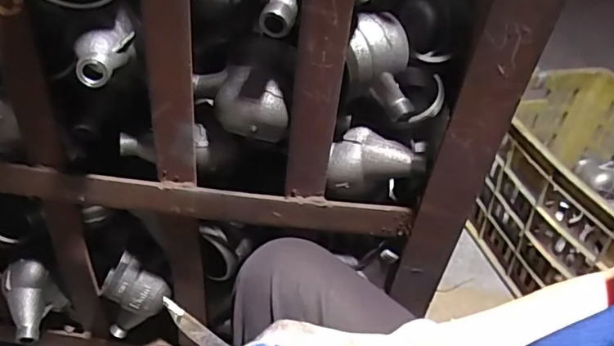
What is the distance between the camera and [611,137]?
1.187 metres

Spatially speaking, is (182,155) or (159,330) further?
(159,330)

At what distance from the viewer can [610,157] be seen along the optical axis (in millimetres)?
1172

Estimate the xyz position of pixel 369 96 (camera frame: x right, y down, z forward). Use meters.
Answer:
(0.060, -0.074, 0.488)

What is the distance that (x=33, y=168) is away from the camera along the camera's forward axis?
502 mm

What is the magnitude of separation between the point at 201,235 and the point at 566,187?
657mm

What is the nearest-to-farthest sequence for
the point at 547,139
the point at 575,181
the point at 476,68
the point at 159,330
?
the point at 476,68, the point at 159,330, the point at 575,181, the point at 547,139

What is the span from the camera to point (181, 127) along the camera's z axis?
0.465 meters

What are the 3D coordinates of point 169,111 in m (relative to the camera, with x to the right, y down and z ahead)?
(-0.127, -0.057, 0.456)

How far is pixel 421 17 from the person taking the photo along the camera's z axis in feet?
1.859

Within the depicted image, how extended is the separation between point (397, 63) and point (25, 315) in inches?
20.74

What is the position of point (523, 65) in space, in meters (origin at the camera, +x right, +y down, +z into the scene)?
(0.168, -0.084, 0.399)

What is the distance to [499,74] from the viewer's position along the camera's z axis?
0.404m

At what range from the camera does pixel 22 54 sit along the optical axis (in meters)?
0.438

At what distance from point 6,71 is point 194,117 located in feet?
0.583

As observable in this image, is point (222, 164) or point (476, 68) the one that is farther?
point (222, 164)

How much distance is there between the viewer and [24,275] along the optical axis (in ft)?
2.013

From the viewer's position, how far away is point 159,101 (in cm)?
45.1

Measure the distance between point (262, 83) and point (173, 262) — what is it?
0.278 meters

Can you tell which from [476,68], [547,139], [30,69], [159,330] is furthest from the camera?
[547,139]

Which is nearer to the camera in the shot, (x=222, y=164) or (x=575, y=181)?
(x=222, y=164)

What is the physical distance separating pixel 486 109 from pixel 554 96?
92.8cm

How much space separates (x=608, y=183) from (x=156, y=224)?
1.044m
